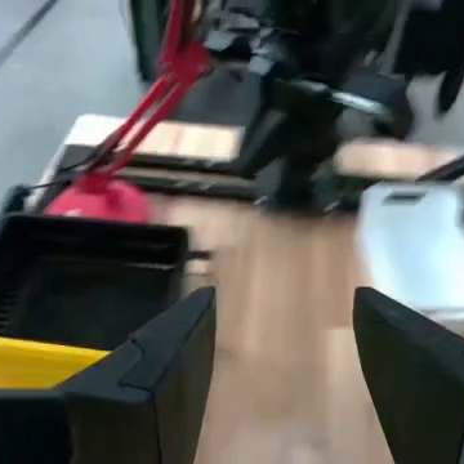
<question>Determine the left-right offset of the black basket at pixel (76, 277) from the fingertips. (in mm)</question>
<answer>Left by 162 millimeters</answer>
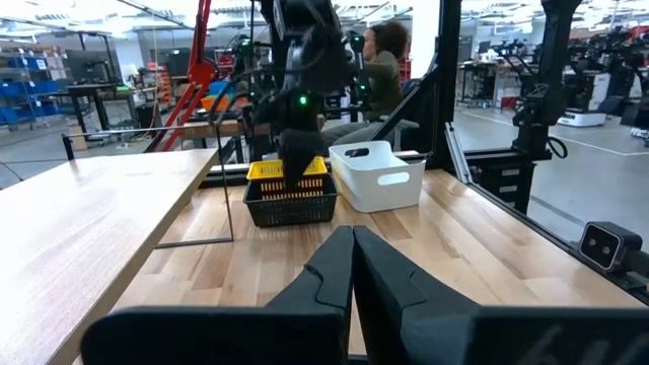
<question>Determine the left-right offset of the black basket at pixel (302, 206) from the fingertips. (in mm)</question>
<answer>Left by 51 millimeters</answer>
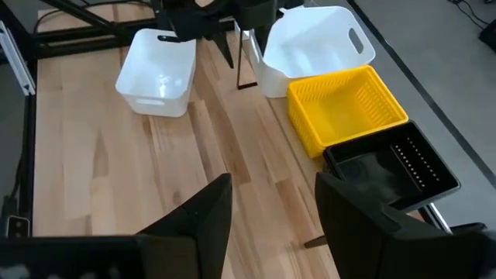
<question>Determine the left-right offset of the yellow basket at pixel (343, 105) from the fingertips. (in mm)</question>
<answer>Right by 146 millimeters</answer>
